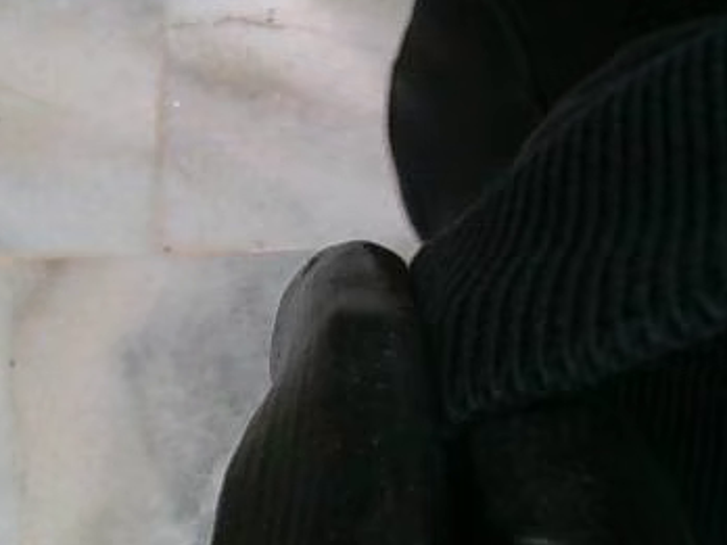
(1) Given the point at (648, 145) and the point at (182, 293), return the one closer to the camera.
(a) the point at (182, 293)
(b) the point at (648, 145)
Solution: (b)
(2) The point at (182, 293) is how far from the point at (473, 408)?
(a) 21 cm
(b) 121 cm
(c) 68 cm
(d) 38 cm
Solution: (c)
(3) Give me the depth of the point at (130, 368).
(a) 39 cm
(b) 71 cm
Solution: (b)
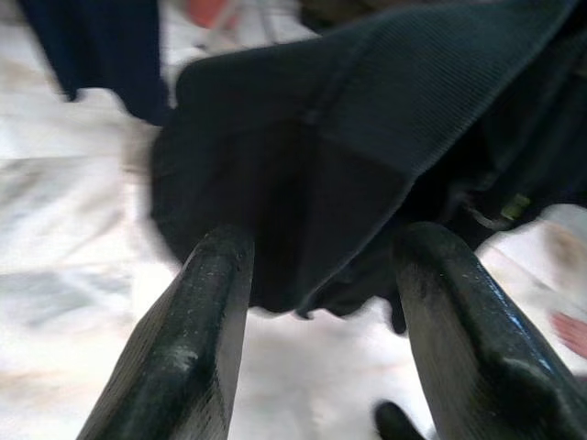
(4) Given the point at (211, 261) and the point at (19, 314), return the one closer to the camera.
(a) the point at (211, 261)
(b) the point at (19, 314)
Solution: (a)
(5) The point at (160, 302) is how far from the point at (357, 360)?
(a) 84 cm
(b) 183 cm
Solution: (a)
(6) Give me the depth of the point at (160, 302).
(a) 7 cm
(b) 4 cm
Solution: (a)
